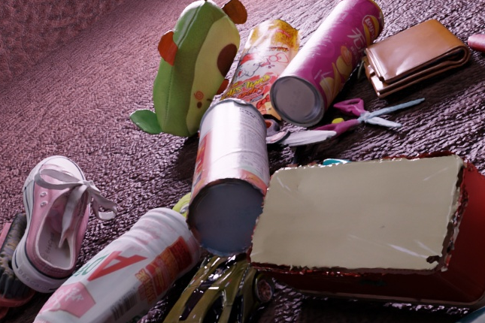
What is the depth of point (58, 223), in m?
0.777
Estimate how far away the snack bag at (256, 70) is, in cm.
94.9
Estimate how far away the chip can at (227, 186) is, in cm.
62.8
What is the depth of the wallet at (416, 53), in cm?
78.0
